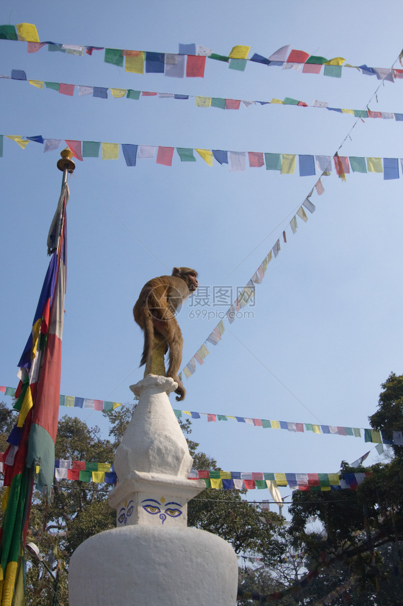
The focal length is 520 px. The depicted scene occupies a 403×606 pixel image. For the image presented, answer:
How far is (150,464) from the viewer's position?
13.3ft

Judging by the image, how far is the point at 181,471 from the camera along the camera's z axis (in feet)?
13.8

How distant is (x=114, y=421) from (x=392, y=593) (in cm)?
1085

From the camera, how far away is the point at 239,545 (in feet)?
46.4

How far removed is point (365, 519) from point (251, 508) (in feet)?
11.3

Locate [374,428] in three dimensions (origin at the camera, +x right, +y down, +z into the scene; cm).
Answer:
(396, 287, 1202)

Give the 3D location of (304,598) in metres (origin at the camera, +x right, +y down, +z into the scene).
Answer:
(3.96, 11.39, 20.25)

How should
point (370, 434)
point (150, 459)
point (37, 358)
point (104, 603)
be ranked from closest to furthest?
point (104, 603)
point (150, 459)
point (37, 358)
point (370, 434)

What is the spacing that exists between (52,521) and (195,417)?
309 inches

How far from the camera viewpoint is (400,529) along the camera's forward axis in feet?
38.0

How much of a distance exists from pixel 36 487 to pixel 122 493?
0.90 m

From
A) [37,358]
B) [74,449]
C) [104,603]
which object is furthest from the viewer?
[74,449]

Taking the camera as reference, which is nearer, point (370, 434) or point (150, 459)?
point (150, 459)

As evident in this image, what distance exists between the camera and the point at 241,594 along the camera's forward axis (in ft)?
44.7

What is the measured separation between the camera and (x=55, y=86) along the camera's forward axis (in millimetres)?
6176

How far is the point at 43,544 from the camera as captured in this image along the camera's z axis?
1189 centimetres

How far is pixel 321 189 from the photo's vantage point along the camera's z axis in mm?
7691

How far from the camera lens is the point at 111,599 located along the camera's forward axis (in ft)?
11.1

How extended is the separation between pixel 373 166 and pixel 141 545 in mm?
5443

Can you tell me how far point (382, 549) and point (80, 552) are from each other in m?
22.4

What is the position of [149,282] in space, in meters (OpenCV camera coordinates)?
(-0.50, -0.20, 5.08)

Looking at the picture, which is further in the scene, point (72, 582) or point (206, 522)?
point (206, 522)
